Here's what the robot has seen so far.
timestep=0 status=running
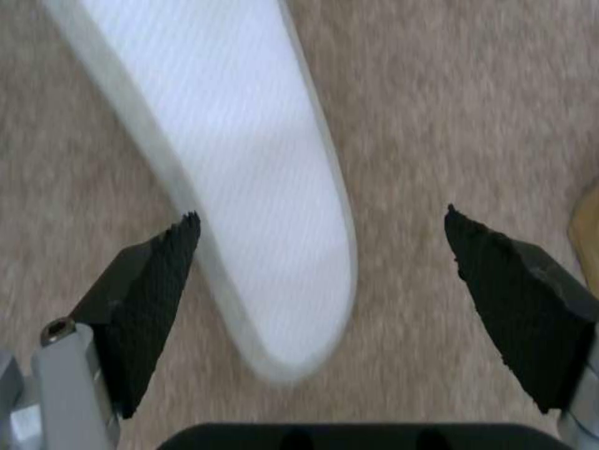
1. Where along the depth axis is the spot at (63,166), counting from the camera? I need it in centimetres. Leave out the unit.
15
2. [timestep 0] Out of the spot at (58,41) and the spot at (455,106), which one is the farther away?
spot at (455,106)
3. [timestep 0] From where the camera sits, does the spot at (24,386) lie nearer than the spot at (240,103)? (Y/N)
Y
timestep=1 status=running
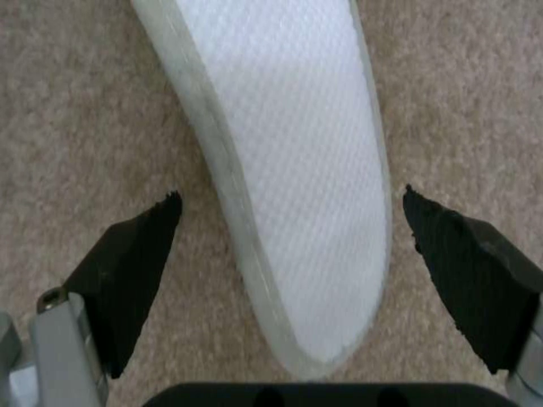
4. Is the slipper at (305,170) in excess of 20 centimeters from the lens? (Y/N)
N
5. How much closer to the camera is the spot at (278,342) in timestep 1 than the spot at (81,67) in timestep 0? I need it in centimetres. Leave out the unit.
4
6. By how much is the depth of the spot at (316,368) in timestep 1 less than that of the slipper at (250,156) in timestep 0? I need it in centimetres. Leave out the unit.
3
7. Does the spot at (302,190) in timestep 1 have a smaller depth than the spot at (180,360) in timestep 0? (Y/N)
Y
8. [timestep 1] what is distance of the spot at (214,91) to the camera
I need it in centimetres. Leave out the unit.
9
